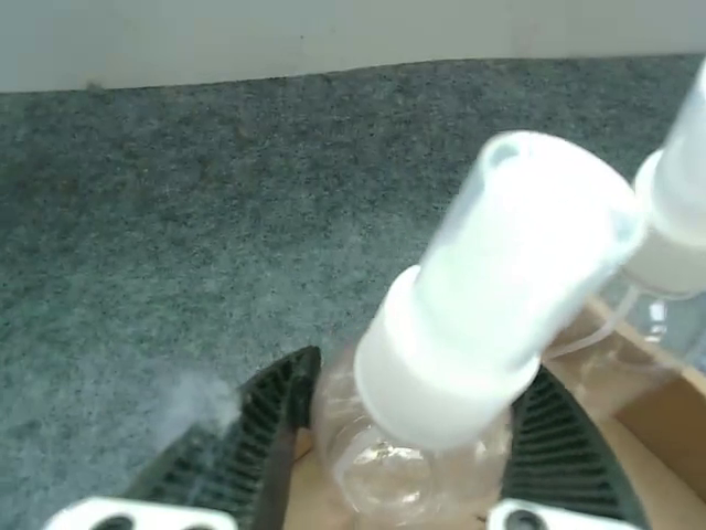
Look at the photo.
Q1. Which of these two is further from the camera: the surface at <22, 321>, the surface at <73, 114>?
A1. surface at <73, 114>

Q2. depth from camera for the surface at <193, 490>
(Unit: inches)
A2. 3.0

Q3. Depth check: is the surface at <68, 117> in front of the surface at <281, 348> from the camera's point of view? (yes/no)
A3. no

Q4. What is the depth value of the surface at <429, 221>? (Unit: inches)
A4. 9.1

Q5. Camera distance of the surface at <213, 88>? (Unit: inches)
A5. 10.7

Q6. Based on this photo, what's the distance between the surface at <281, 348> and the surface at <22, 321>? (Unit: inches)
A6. 4.1

